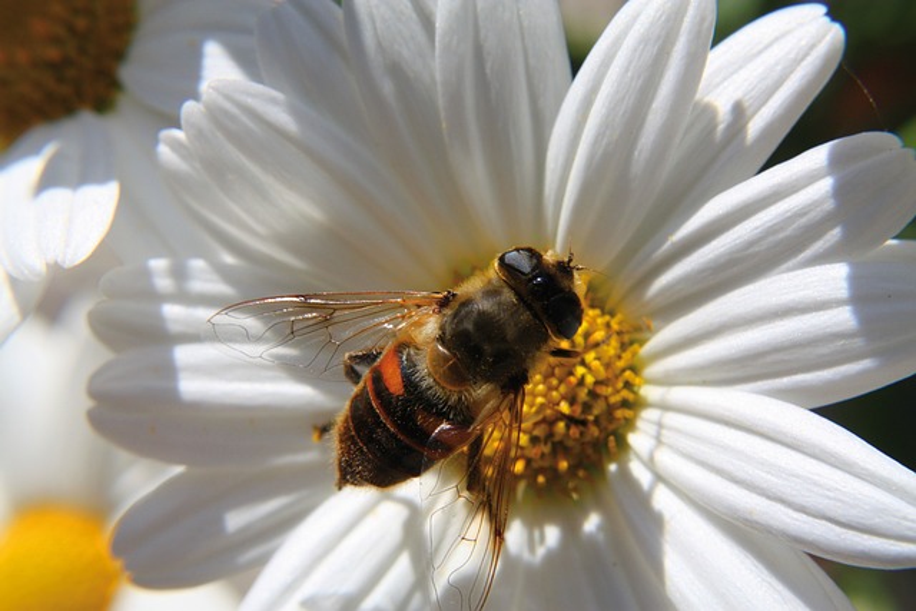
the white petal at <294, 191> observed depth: 76 mm
